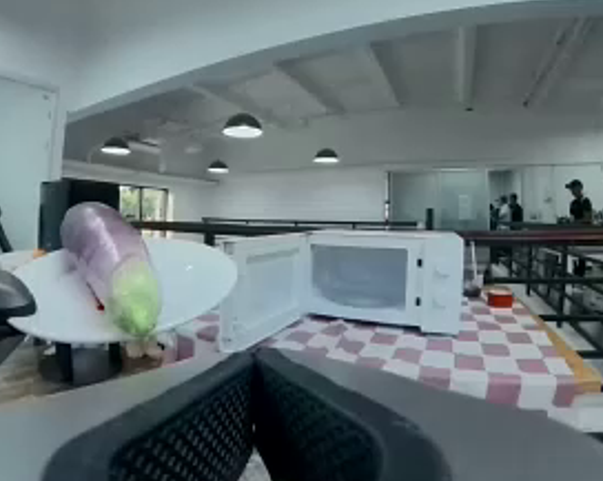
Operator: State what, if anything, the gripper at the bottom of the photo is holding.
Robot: The gripper at the bottom doesn't appear to be holding anything.
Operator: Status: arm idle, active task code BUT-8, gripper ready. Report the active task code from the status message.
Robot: BUT-8
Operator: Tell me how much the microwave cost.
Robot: The photo can't show what the microwave cost, so I can't tell.
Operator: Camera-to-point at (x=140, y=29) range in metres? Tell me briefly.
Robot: Maybe 2.41 m.
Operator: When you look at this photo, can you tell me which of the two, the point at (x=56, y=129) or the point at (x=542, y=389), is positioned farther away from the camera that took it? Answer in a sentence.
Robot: The more distant is the point at (x=56, y=129).
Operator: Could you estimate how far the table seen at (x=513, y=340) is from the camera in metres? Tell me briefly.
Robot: Maybe 0.76 m.
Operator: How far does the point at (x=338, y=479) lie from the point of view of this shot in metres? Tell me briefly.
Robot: Approximately 0.08 m.
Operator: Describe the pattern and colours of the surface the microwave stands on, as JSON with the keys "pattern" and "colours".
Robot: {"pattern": "checkered", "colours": ["pinkish red", "white"]}
